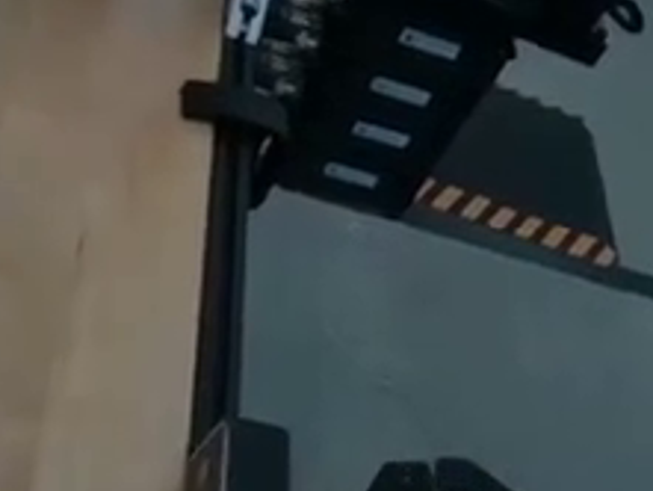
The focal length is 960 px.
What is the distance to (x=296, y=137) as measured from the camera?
0.767 meters

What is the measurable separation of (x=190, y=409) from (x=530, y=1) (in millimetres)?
456

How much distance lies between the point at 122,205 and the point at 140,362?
90 millimetres

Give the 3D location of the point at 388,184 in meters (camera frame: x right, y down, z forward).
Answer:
(0.052, -0.049, 0.800)

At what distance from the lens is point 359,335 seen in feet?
5.490

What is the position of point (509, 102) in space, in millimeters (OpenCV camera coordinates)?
(442, -340, 2334)

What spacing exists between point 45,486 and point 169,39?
0.289 meters

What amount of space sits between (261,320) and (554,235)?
0.778 metres

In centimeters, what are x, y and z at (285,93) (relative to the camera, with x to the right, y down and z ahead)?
(-3.0, -11.1, 72.5)

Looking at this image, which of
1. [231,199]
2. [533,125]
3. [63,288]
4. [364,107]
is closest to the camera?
[63,288]

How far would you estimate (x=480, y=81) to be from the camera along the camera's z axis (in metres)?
0.732

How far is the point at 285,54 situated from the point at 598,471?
4.044 ft

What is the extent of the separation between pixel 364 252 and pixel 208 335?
4.545 feet

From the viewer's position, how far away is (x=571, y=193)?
2192 millimetres

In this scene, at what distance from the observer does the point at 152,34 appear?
1.828 ft

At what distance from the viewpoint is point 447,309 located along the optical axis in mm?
1796

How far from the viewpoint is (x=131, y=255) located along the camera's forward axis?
17.55 inches

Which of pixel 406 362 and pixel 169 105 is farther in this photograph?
pixel 406 362

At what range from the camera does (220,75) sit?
1.829 feet

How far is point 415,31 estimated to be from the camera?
0.703 m

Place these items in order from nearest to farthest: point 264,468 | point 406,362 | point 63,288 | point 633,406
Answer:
point 264,468, point 63,288, point 406,362, point 633,406

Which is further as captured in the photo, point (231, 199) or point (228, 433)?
point (231, 199)
